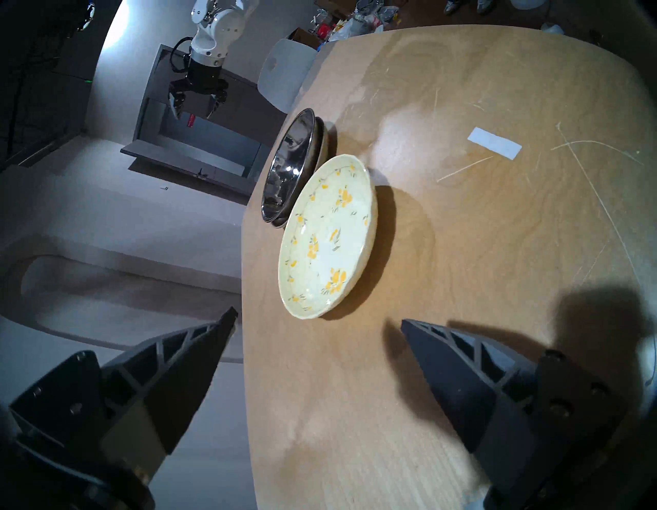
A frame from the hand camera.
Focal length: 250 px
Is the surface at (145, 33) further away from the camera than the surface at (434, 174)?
yes
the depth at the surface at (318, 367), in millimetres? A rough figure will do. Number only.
264
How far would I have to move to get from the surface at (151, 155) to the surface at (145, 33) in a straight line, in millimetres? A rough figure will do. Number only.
1698
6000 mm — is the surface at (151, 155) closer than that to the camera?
yes
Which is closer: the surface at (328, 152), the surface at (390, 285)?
surface at (390, 285)
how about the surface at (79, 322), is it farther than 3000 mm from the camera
no
